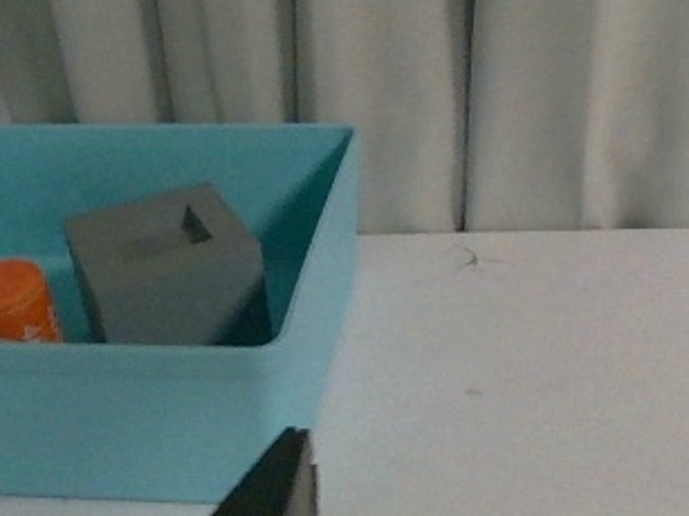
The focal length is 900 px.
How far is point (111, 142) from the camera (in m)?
0.59
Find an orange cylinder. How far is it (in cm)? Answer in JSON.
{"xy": [3, 301], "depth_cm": 45.5}
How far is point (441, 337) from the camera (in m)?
0.56
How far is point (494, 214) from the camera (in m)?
0.65
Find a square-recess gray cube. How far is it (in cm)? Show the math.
Position in the image: (169, 263)
Edges: (84, 292), (260, 257)
Apparent size = sqrt((260 - 84)^2 + (292 - 257)^2) = 179 px
True size ≈ 9.3 cm
Distance from the camera = focal length * true size / apparent size = 900 * 9.3 / 179 = 46.8 cm
